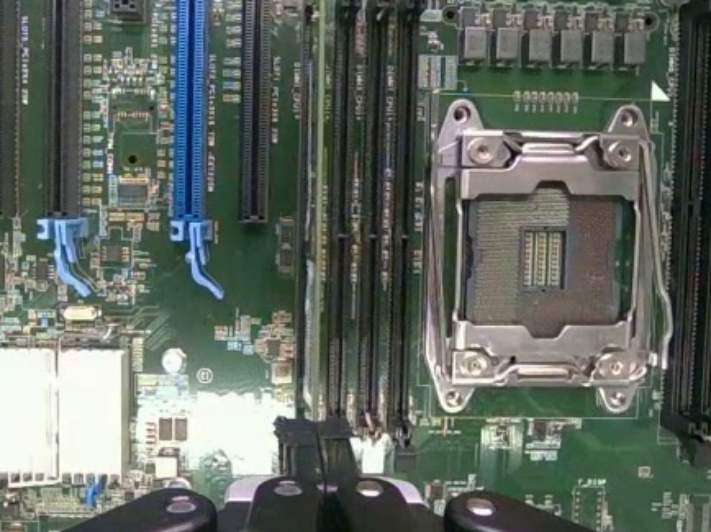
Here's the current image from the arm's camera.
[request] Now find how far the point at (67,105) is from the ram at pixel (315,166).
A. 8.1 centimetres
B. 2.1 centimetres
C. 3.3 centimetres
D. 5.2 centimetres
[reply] A. 8.1 centimetres
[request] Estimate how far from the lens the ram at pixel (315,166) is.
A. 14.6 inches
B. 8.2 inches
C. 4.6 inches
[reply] B. 8.2 inches
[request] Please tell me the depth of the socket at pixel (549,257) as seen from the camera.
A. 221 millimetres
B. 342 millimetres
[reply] A. 221 millimetres
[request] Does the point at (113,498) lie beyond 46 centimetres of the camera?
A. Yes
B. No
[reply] B. No
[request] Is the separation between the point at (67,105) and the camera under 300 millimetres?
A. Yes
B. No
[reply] A. Yes
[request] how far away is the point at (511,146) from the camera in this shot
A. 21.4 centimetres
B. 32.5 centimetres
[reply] A. 21.4 centimetres
